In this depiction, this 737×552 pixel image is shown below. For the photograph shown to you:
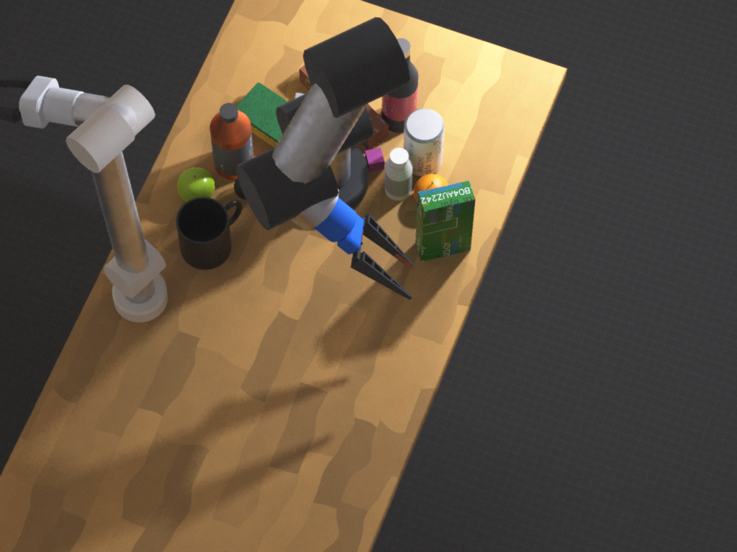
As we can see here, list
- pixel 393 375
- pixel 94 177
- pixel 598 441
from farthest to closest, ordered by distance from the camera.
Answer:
1. pixel 598 441
2. pixel 393 375
3. pixel 94 177

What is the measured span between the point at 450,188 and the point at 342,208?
0.222 m

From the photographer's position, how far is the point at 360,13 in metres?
4.054

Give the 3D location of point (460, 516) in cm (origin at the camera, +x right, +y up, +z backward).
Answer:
(17.5, -45.8, -442.8)

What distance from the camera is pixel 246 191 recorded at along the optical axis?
353.9 centimetres

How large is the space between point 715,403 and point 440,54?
984 millimetres

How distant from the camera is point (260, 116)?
3.924 metres

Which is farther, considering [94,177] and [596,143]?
[596,143]

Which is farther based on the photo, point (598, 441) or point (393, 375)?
point (598, 441)

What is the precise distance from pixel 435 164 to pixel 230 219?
0.354 metres

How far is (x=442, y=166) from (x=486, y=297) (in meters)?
0.754

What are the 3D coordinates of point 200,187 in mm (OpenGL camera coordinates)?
(-277, 147, -3842)

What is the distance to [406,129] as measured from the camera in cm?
381.4

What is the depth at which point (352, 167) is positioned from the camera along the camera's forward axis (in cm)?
388.0

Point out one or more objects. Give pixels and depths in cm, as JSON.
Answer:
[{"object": "bottle", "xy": [230, 140], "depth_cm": 379.5}, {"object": "box", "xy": [445, 221], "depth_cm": 372.9}]

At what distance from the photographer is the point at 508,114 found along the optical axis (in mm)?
3966

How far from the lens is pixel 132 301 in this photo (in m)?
3.764

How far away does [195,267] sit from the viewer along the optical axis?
3831mm
